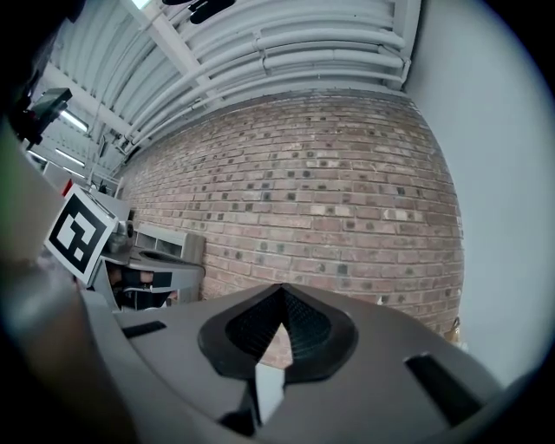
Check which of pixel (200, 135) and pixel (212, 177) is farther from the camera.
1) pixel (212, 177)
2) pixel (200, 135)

2

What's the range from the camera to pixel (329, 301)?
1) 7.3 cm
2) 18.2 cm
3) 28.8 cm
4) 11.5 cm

1

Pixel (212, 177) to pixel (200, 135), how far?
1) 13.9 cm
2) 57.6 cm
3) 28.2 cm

2

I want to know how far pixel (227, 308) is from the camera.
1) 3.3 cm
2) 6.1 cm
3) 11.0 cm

2

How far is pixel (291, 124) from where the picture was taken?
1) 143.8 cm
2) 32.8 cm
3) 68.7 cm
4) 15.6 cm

3

